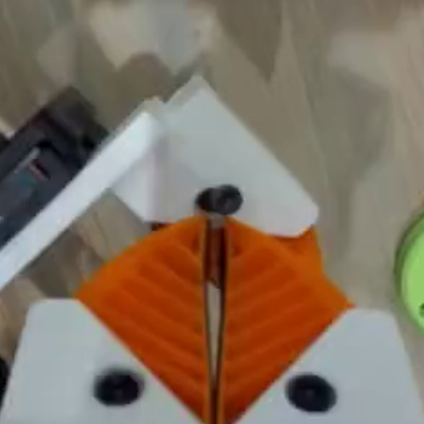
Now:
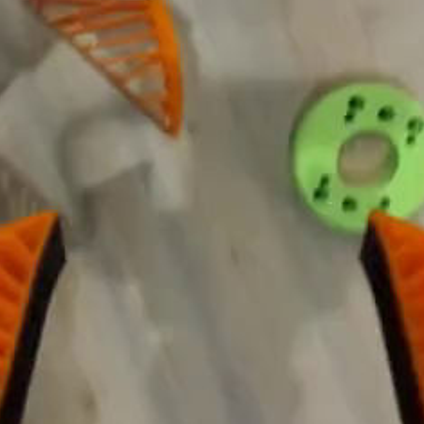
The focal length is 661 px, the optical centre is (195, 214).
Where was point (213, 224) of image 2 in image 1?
hidden
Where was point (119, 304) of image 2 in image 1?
hidden
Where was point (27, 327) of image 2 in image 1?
on the gripper
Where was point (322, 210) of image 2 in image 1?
out of view
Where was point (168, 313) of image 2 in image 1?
hidden
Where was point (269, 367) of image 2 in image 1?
out of view
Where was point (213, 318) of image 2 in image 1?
hidden
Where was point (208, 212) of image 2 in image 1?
hidden
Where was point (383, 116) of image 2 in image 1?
out of view
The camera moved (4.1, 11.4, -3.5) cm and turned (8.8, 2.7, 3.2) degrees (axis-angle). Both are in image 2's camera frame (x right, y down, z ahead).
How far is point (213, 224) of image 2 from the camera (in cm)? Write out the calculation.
Match in image 1: hidden, so can't triangulate
Depth by eye ≈ 41.1 cm
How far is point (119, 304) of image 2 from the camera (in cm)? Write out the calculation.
Match in image 1: hidden, so can't triangulate
Depth by eye ≈ 41.9 cm
